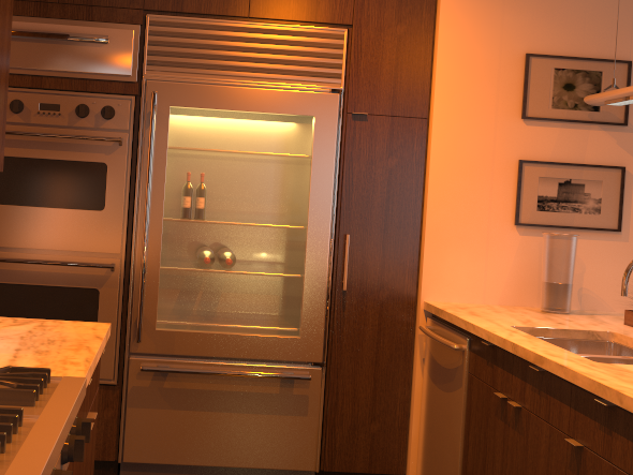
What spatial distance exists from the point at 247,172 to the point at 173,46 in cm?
66

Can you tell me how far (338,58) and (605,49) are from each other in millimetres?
1228

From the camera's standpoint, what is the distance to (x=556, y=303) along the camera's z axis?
14.0 ft

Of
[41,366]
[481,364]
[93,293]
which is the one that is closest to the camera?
[41,366]

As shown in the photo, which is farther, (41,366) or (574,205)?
(574,205)

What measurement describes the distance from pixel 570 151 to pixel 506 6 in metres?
0.72

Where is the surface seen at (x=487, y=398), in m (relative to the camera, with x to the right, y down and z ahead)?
(0.62, 0.58, 3.57)

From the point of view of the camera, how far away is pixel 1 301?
13.7 ft

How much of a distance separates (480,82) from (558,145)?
465 millimetres

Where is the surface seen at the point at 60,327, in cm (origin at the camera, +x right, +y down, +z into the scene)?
(-77, 27, 283)

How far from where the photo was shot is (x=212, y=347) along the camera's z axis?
4294 millimetres

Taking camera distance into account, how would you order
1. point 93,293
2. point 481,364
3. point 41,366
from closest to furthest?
point 41,366 → point 481,364 → point 93,293

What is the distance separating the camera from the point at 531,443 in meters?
3.13

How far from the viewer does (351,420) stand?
443 centimetres

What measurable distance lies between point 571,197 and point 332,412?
4.82 feet

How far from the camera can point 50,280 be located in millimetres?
4185

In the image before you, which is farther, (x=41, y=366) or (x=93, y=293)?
(x=93, y=293)

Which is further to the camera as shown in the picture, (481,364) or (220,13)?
(220,13)

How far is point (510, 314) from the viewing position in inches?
161

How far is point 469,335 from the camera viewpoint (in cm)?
389

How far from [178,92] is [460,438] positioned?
1.89 m

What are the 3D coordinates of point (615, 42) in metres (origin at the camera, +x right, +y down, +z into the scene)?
(1.36, -0.90, 4.48)

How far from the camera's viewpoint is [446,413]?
4.01 m
